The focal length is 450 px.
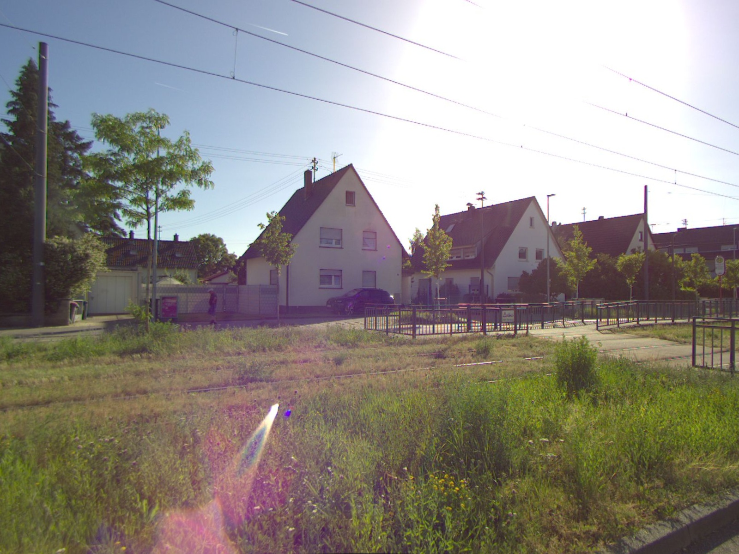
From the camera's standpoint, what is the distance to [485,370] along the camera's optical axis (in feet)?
25.3

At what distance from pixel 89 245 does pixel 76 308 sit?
3.60 meters

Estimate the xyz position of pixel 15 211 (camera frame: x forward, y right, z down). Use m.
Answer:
(18.18, -14.25, -2.53)

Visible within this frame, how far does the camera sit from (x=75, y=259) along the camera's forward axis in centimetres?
1886

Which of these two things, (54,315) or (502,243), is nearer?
(54,315)

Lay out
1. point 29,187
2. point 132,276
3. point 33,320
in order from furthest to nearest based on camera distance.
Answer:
point 132,276
point 29,187
point 33,320

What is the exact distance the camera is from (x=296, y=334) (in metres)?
12.2

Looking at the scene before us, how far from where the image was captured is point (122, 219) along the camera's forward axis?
12504 millimetres

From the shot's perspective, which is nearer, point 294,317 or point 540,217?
point 294,317

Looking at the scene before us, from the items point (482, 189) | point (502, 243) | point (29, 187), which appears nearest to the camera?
point (29, 187)

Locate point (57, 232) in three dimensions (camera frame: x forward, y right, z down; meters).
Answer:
(19.27, -13.30, -1.80)

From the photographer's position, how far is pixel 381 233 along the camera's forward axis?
32.9m

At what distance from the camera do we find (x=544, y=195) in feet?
114

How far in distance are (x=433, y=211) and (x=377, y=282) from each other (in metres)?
8.58

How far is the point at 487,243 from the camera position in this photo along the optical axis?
40.4 m

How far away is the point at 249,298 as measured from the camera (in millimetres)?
31527

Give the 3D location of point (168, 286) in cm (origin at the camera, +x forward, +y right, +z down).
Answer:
(3189, -1418, 61)

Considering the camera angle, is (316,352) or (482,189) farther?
(482,189)

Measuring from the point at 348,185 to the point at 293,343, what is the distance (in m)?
21.8

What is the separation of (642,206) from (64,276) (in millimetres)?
44030

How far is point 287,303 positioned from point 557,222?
42.2 meters

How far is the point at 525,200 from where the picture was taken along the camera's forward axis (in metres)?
41.0

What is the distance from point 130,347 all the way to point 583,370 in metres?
8.66
